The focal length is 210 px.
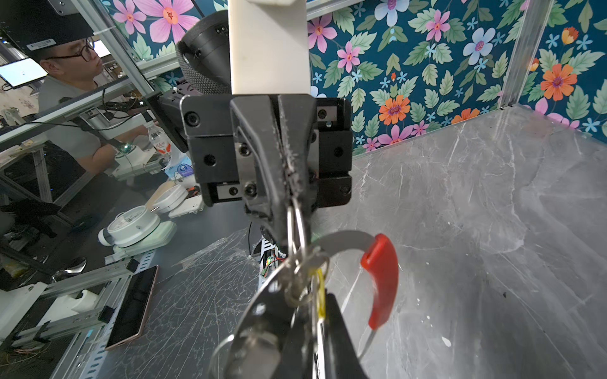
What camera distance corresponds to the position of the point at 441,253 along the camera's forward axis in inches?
16.42

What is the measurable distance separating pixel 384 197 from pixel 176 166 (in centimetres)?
69.1

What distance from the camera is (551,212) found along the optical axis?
41.6cm

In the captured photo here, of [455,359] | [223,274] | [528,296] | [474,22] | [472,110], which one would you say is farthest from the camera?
[472,110]

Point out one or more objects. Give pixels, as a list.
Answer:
- keyring (345, 238)
- blurred silver key (298, 278)
- red sleeve (383, 279)

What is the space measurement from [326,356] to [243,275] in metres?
0.484

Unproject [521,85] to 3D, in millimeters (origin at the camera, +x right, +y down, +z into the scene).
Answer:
(636, -288, 667)

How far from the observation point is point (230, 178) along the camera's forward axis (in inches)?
5.39

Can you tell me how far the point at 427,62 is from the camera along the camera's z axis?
0.624m

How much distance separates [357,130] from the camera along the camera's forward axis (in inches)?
28.42

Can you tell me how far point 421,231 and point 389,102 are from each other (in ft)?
1.329

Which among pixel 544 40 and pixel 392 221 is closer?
pixel 392 221

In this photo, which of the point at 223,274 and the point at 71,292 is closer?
the point at 223,274

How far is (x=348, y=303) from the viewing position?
39.8 centimetres

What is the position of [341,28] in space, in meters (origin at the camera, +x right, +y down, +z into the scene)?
(0.058, -0.370, 0.545)

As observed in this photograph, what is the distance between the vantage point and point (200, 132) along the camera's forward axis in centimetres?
12.2

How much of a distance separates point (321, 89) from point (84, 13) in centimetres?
52.8

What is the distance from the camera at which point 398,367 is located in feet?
1.050
